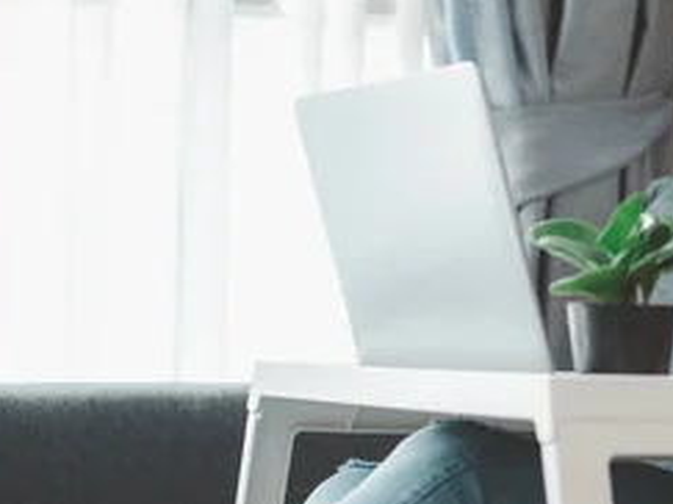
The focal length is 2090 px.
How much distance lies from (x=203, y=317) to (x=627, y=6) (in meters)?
0.73

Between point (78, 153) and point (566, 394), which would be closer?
point (566, 394)

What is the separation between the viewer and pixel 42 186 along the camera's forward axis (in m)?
2.66

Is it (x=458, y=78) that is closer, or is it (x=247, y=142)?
(x=458, y=78)

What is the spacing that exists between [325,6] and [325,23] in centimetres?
2

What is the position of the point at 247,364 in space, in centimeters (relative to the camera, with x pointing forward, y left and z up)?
(281, 12, -15)

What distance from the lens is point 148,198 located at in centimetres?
271

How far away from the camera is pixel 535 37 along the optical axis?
2.84m

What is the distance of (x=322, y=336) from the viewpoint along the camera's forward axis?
2.82m

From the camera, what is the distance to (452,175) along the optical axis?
4.54 feet

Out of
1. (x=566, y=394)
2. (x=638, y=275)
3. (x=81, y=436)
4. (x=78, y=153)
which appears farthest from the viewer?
(x=78, y=153)

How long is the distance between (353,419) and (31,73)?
3.32ft

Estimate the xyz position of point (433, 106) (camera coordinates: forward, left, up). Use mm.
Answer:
(1384, -64, 96)

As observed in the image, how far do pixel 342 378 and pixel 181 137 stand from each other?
1273mm

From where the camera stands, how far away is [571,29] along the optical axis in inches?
113

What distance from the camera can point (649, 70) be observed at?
9.56 feet

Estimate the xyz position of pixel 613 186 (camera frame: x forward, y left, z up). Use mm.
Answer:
(2888, -384, 91)

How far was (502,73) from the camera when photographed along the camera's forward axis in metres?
2.82

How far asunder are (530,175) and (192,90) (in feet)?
1.54

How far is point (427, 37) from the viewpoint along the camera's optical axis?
2.88 metres

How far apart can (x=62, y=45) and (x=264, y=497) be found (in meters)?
1.03

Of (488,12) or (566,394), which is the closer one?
(566,394)

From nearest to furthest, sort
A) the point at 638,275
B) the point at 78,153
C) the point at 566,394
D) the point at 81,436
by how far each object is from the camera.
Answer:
the point at 566,394, the point at 638,275, the point at 81,436, the point at 78,153
